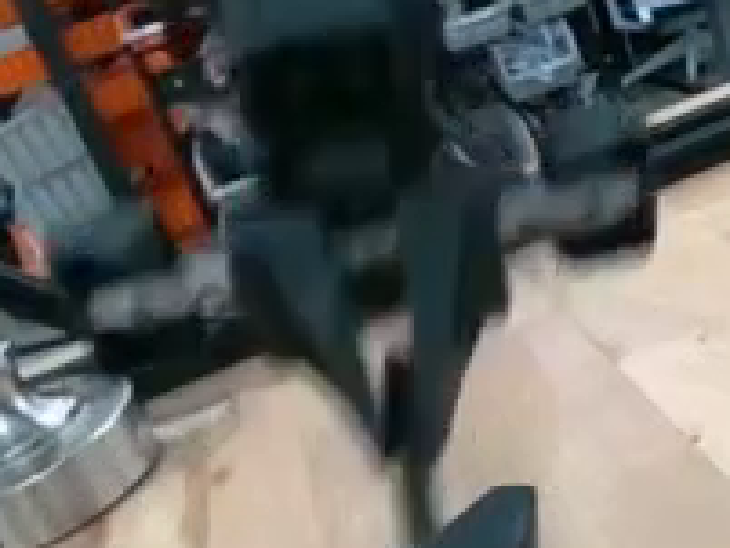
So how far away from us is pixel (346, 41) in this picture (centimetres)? 33.9cm
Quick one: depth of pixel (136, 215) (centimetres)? 36.5cm
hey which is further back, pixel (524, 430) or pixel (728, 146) pixel (728, 146)
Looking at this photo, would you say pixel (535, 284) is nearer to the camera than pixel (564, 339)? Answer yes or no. no
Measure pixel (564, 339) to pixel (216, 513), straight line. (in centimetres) 18.3cm
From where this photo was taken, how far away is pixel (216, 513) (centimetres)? 54.0cm
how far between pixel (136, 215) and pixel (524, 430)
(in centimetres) 20.7cm
